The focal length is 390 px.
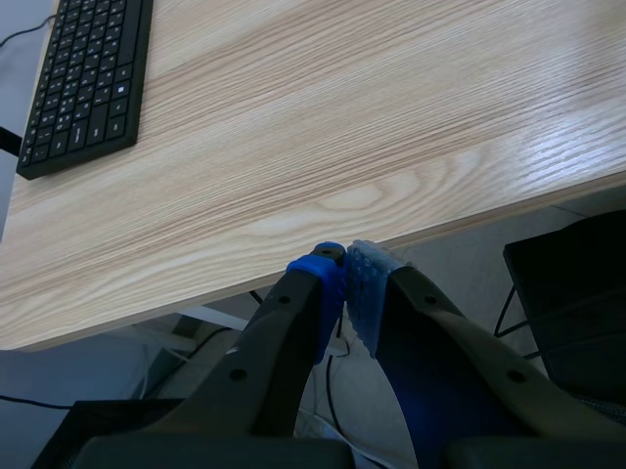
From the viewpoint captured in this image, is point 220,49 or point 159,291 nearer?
point 159,291

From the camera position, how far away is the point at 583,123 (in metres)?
0.178

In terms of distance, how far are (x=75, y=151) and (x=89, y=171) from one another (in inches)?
0.69

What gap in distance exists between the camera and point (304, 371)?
9.7cm

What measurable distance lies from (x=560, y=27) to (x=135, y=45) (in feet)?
1.059

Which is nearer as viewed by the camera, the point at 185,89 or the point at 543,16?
the point at 543,16

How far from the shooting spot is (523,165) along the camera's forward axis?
0.181m

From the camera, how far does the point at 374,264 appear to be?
10.6 centimetres

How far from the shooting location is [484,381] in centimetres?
6.4

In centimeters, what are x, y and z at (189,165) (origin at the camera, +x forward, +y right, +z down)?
(27.0, -8.9, -5.4)

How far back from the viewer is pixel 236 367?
2.67 inches

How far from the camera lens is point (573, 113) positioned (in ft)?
0.594

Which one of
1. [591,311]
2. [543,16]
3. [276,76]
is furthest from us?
[591,311]

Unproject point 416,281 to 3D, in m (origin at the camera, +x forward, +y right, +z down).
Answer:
(0.096, 0.025, 0.010)

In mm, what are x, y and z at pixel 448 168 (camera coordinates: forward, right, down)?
(196, 67, -38)

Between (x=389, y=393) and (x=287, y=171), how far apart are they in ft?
2.416

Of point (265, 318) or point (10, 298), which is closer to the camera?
point (265, 318)

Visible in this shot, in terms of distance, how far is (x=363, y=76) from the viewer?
23.7 cm

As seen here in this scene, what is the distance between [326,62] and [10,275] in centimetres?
29.8

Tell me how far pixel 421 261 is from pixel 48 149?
761 millimetres

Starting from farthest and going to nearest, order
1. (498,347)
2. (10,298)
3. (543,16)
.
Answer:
1. (10,298)
2. (543,16)
3. (498,347)

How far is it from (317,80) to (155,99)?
0.482ft

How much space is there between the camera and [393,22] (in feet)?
0.797
